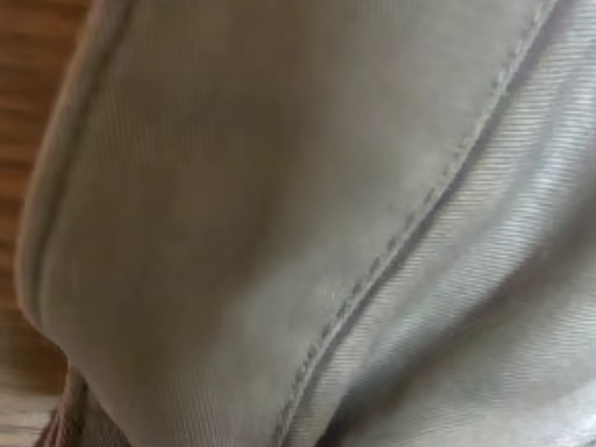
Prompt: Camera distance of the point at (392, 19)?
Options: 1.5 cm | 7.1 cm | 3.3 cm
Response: 7.1 cm

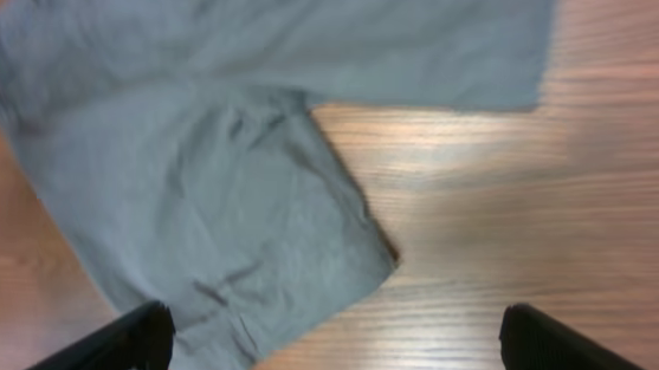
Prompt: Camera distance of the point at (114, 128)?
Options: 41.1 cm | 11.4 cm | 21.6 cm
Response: 41.1 cm

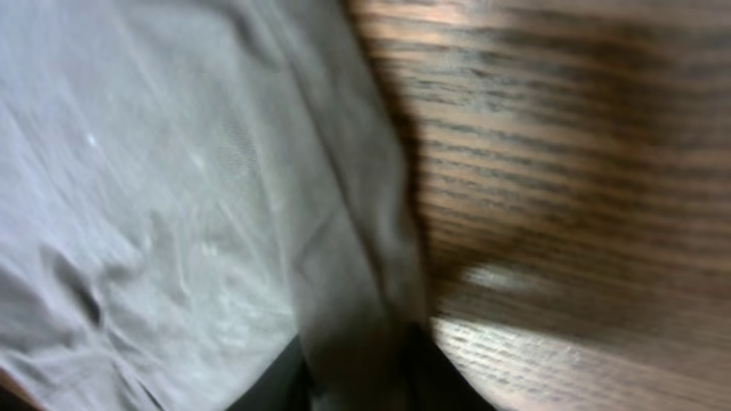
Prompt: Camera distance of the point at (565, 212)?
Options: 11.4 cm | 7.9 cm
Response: 7.9 cm

